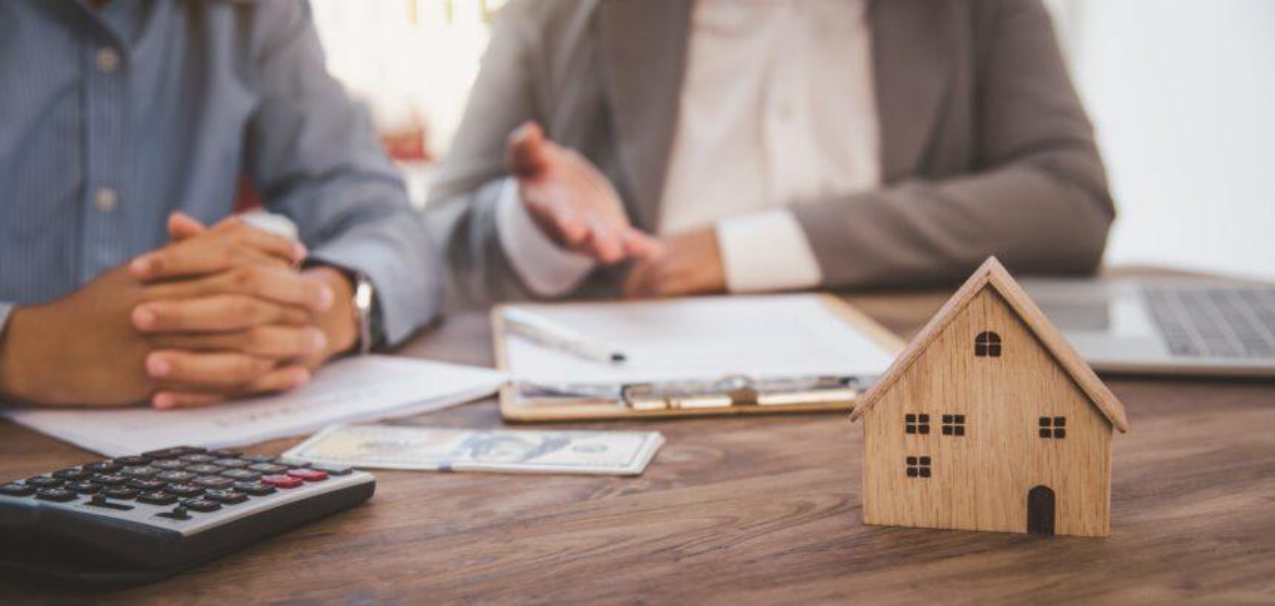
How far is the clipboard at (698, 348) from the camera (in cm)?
68.9
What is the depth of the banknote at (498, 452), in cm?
59.7
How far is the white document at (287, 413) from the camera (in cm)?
69.3
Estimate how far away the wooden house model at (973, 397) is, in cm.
44.2
